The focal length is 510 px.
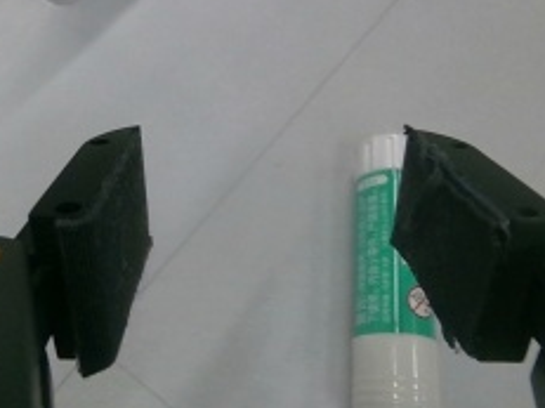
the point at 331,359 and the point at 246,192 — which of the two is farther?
the point at 246,192

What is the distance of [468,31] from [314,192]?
11.1 cm

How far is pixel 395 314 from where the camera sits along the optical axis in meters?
0.156

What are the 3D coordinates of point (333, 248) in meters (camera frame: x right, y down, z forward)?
(0.022, 0.017, 0.191)

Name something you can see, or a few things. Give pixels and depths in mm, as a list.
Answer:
- green-and-white glue stick [388,288]: 160 mm

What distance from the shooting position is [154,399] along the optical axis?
0.163m

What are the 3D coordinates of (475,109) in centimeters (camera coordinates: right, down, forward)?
(8.5, -4.0, 22.2)

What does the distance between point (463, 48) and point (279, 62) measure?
8.3 centimetres

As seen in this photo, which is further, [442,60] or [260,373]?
[442,60]

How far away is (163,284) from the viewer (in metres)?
0.180

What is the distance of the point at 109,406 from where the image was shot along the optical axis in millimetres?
161

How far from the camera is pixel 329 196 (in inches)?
7.87

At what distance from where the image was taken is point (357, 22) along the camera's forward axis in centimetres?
23.9

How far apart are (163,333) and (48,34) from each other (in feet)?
0.480

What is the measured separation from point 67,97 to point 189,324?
11.0 centimetres

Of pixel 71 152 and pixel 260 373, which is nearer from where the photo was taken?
pixel 260 373

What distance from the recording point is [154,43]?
0.743ft

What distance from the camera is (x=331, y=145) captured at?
209 millimetres
